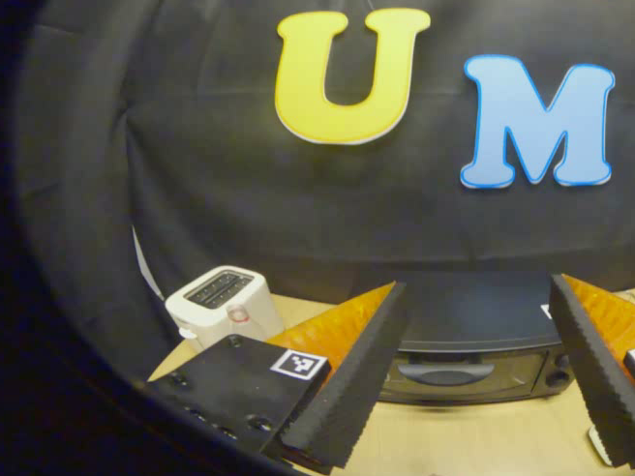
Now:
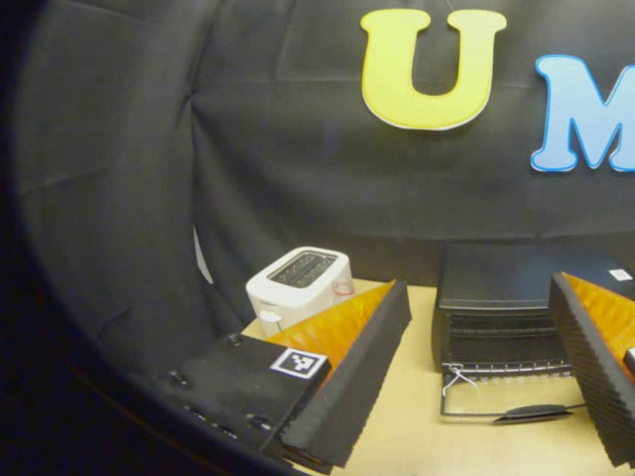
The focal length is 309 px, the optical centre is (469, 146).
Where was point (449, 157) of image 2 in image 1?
[371, 172]
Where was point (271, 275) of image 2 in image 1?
[188, 294]
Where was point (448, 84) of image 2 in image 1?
[363, 92]
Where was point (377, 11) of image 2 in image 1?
[295, 15]
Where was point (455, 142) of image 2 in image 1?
[378, 156]
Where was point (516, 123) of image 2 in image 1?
[444, 134]
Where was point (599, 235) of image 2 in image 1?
[544, 255]
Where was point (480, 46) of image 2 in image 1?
[399, 49]
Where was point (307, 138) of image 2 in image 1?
[226, 154]
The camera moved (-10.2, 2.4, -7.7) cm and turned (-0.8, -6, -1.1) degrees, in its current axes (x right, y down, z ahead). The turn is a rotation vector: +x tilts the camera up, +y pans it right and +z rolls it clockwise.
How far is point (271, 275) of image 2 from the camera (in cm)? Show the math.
Same point in image 1: (188, 294)
Lens distortion: too large to triangulate
Estimated depth ≈ 42.4 cm
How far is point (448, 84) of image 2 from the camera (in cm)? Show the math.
Same point in image 1: (363, 92)
Lens distortion: too large to triangulate
Estimated depth ≈ 73.3 cm
